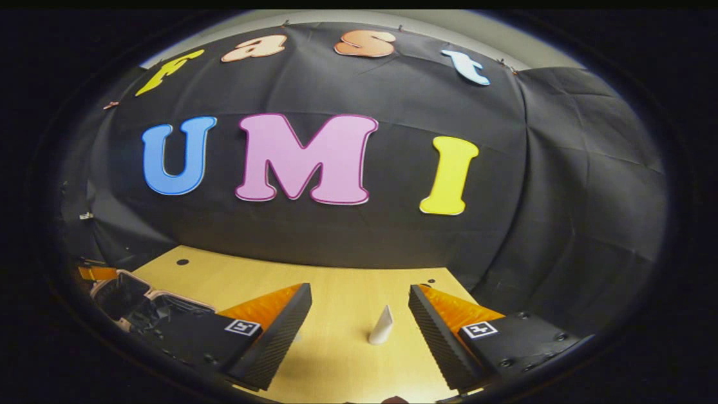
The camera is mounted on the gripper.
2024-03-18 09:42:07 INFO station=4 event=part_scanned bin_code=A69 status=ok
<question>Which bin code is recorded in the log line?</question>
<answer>A69</answer>
<question>Who's closer to the camera, the spot located at column 382, row 325 or the point at column 498, row 323? Reply in plain English.</question>
<answer>I'd say the point at column 498, row 323.</answer>
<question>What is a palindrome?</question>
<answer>A palindrome is a word or phrase that reads the same forwards and backwards.</answer>
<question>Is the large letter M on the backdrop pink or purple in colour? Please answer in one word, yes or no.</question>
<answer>Yes</answer>
<question>Could you tell me how far apart the spot located at column 382, row 325 and the point at column 315, row 256 really are, in metres? Reply in plain English.</question>
<answer>Approximately 0.373m.</answer>
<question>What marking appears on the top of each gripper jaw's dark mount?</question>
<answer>A black-and-white square marker</answer>
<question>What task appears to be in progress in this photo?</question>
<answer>The gripper appears to be approaching a small white object on the table, possibly to grasp it.</answer>
